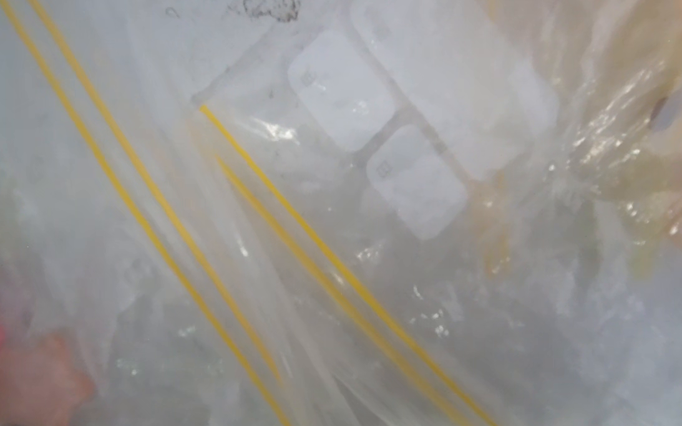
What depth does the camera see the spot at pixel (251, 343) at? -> The depth is 10.9 cm.
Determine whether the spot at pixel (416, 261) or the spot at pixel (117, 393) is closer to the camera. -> I'd say the spot at pixel (117, 393).
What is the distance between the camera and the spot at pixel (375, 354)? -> I'd estimate 12.2 cm.
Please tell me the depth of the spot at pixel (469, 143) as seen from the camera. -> Depth: 12.7 cm.
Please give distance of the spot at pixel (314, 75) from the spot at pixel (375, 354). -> About 7.5 cm, straight-line.
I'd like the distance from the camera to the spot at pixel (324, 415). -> Roughly 11.6 cm from the viewpoint.
